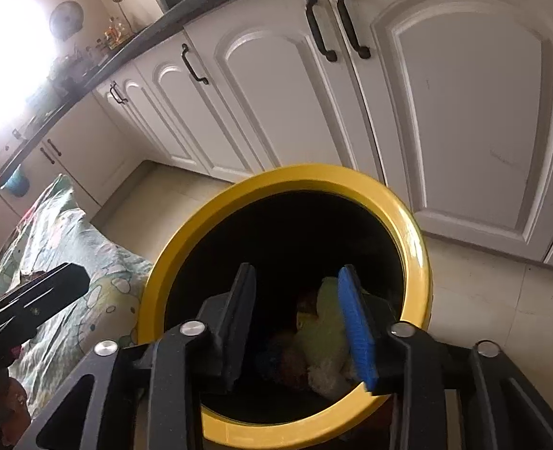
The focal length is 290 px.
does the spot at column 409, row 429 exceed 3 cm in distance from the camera yes
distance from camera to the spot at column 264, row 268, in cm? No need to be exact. 39
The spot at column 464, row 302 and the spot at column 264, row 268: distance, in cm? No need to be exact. 51
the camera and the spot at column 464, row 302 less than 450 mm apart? no
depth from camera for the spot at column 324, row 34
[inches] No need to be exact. 15
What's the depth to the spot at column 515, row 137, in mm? 314
